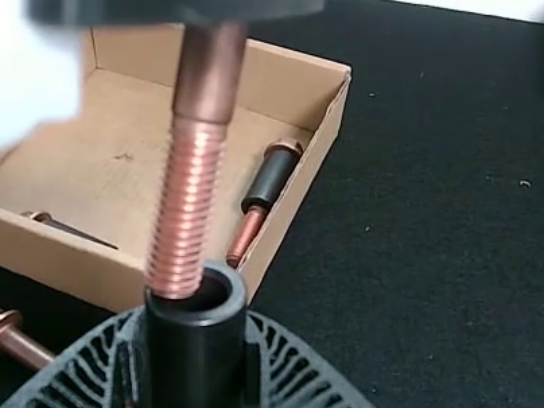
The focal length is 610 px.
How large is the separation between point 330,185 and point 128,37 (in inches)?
5.86

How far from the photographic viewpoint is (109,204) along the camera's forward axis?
29.5cm

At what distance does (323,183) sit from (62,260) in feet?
0.462

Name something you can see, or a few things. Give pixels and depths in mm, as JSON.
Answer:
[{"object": "black sleeve", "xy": [194, 372], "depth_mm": 113}, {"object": "loose bolt", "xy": [14, 341], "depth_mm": 226}]

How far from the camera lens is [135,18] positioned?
0.065 metres

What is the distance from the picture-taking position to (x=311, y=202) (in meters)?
0.308

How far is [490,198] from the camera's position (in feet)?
1.042

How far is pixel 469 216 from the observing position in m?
0.308

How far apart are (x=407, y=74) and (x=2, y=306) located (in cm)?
27.2

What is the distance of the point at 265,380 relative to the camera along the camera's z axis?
106mm

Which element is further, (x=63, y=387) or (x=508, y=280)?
(x=508, y=280)

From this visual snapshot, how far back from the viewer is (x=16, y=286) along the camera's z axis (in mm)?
260

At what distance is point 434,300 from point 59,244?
0.526ft

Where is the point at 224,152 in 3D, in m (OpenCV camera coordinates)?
(-0.026, -0.028, 0.327)

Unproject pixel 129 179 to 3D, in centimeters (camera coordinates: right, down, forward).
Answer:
(-7.3, -1.3, 30.8)

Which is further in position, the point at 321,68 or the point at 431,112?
the point at 431,112

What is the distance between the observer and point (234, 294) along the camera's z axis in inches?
4.49

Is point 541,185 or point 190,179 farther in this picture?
point 541,185
